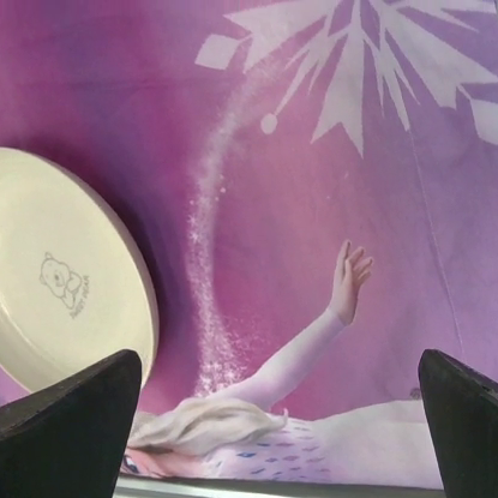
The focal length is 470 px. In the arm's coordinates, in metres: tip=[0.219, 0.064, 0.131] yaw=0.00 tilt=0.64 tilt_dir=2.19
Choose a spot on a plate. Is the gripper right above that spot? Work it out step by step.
Plate: pixel (46, 270)
Spot straight below the gripper: (368, 259)
Gap right in the image ≈ -0.239 m
Gap up in the image ≈ -0.039 m
Image right, in the arm's axes = (cos(yaw), sin(yaw)) = (cos(0.00), sin(0.00)) = (1.000, 0.000)
Image up, in the arm's axes = (-sin(yaw), cos(yaw)) = (0.000, 1.000)
Move = gap right × image right + gap up × image up = -0.239 × (1.000, 0.000) + (-0.039) × (0.000, 1.000) = (-0.239, -0.039) m
Target = tip + move = (0.219, 0.064) + (-0.239, -0.039) = (-0.020, 0.025) m
Length of the move = √((-0.239)² + (-0.039)²) = 0.242 m
Lined up (within 0.02 m)? 0.242 ≥ 0.02, so no
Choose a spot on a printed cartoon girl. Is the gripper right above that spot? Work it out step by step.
Printed cartoon girl: pixel (225, 435)
Spot straight below the gripper: (368, 259)
Gap right in the image ≈ -0.096 m
Gap up in the image ≈ -0.147 m
Image right, in the arm's axes = (cos(yaw), sin(yaw)) = (cos(0.00), sin(0.00)) = (1.000, 0.000)
Image up, in the arm's axes = (-sin(yaw), cos(yaw)) = (0.000, 1.000)
Move = gap right × image right + gap up × image up = -0.096 × (1.000, 0.000) + (-0.147) × (0.000, 1.000) = (-0.096, -0.147) m
Target = tip + move = (0.219, 0.064) + (-0.096, -0.147) = (0.123, -0.083) m
Length of the move = √((-0.096)² + (-0.147)²) = 0.176 m
Lined up (within 0.02 m)? 0.176 ≥ 0.02, so no
